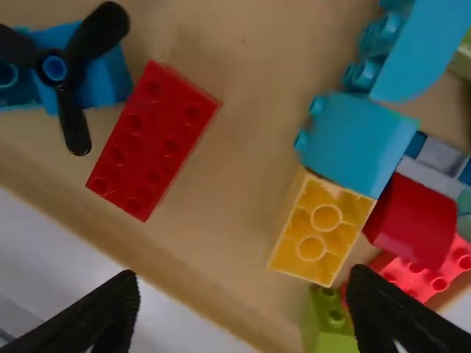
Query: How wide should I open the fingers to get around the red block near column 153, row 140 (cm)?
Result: 3.2
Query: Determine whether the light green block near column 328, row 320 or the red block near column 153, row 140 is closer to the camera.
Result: red block
